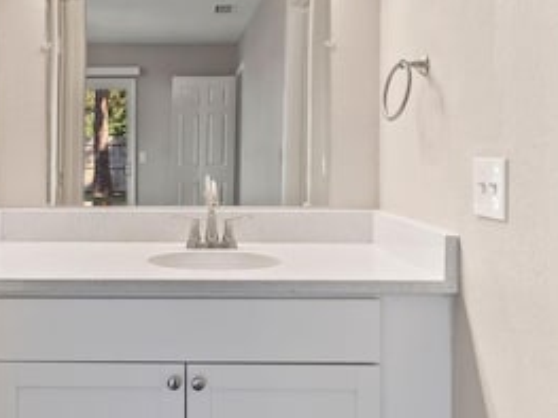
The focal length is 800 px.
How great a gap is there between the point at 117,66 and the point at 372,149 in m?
0.80

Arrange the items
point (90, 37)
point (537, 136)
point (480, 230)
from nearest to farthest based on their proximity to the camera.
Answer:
point (537, 136), point (480, 230), point (90, 37)

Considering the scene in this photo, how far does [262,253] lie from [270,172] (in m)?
0.31

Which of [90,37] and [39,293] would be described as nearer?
[39,293]

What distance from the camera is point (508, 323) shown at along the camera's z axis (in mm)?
1476

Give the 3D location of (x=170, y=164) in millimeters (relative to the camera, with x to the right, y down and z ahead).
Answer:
(-327, -134, 2366)

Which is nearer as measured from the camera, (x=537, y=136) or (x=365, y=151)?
(x=537, y=136)

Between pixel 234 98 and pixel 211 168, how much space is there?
0.22 metres

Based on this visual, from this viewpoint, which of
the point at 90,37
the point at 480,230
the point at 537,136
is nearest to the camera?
the point at 537,136

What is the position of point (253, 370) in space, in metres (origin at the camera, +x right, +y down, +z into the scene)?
(-0.06, 0.34, 1.71)

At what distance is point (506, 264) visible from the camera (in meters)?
1.49

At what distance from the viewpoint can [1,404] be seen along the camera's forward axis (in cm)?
165

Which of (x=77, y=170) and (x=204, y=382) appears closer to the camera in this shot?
(x=204, y=382)

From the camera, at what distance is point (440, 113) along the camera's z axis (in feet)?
6.07

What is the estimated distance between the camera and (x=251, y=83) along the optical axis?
2.37m

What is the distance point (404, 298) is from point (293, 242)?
0.64 meters

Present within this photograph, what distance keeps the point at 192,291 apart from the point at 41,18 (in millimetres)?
1089

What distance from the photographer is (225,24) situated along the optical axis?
2.35m

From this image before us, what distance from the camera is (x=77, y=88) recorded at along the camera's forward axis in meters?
2.30

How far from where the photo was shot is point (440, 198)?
1862 mm

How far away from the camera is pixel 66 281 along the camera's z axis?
1.65 meters

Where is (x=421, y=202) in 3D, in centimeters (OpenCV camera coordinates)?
(34, -2, 201)

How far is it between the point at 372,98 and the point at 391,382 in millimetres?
946
